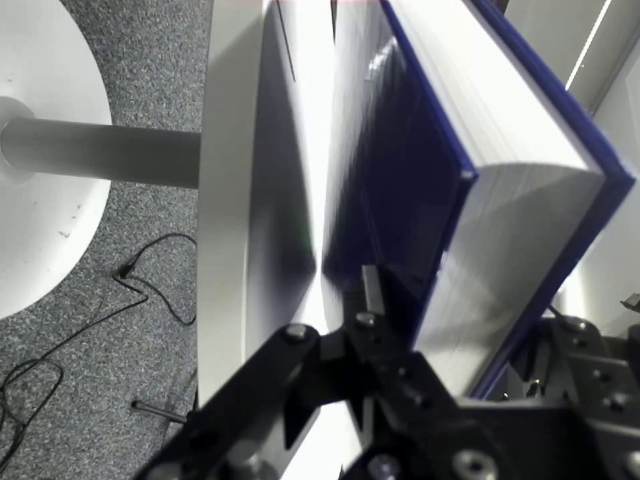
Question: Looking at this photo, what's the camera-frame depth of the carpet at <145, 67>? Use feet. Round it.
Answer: 4

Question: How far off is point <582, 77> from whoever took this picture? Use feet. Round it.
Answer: 14

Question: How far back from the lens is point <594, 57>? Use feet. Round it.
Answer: 13

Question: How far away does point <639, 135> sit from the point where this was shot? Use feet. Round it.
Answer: 11

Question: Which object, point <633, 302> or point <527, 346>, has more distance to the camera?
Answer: point <633, 302>

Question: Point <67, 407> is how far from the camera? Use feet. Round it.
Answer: 4

